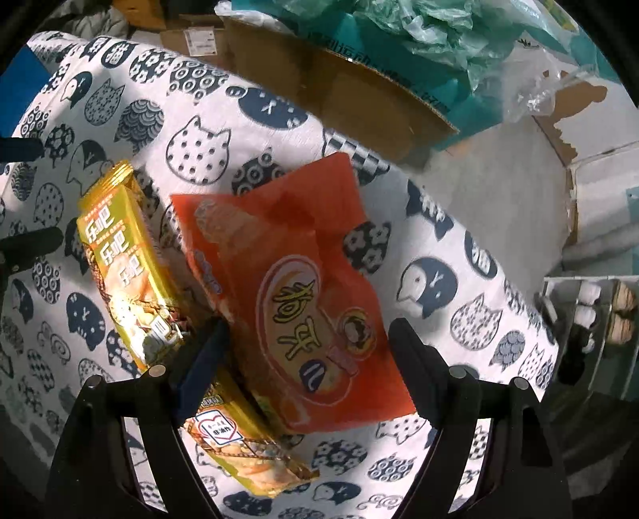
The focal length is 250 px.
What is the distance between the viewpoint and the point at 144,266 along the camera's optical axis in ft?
0.309

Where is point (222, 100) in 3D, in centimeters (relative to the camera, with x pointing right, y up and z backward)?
(-4.9, 8.8, -11.1)

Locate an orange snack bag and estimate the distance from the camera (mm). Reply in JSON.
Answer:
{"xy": [304, 288], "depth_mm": 102}

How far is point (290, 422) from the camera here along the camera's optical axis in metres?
0.102

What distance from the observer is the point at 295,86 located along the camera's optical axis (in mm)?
285

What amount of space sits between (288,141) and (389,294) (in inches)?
3.89

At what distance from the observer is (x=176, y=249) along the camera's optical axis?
12.5 centimetres

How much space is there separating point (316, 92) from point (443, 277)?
291mm

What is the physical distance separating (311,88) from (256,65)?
0.090 meters

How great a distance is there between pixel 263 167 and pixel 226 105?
0.146ft

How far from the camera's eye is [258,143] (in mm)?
117

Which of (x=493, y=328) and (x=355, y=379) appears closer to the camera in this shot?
(x=355, y=379)

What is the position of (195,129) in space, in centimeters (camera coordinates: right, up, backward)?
(-6.5, 7.3, -11.4)

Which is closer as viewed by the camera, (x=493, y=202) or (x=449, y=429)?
(x=449, y=429)

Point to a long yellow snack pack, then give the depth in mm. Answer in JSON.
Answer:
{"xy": [132, 280], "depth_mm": 93}

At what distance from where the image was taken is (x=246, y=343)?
0.335 feet

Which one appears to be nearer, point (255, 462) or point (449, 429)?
point (449, 429)

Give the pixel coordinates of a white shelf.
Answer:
(591, 319)

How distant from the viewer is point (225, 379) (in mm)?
99

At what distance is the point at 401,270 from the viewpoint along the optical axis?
5.10 inches
